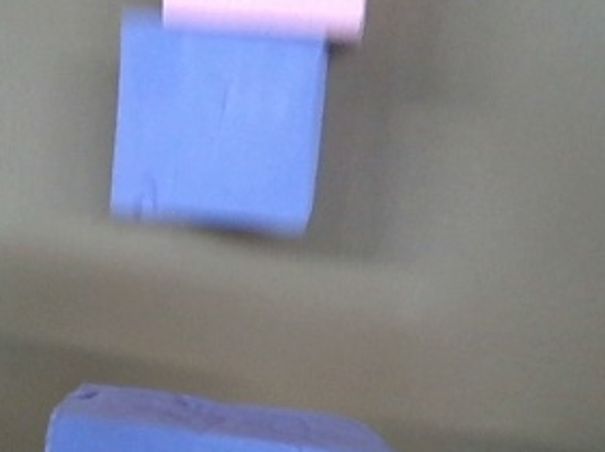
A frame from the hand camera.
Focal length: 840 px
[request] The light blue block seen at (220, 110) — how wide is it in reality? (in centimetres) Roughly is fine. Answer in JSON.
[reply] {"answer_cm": 6}
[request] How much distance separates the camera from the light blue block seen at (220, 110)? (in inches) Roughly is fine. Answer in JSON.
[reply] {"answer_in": 10}
